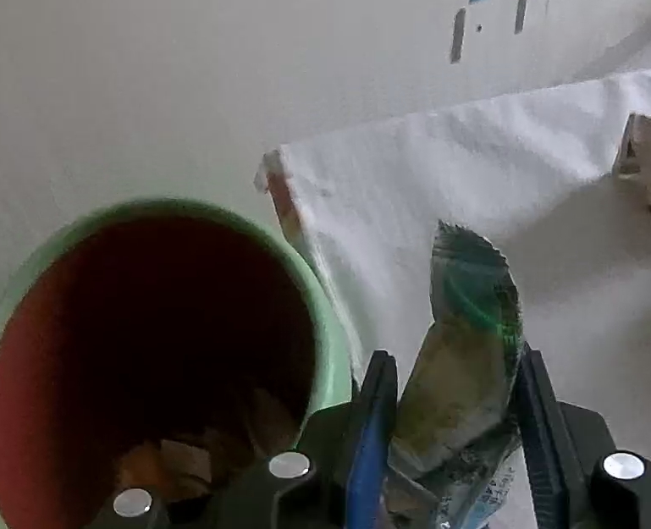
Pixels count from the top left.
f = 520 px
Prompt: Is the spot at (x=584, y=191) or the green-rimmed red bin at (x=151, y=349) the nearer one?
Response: It looks like the spot at (x=584, y=191) is nearer.

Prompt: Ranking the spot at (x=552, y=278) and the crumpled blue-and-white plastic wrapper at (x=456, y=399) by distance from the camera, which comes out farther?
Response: Looks like the spot at (x=552, y=278).

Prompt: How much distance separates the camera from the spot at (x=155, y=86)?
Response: 44.1 cm.

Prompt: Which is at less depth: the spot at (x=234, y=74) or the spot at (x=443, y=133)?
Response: the spot at (x=443, y=133)

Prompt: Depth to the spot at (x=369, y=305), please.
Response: The spot at (x=369, y=305) sits about 29.9 cm away.

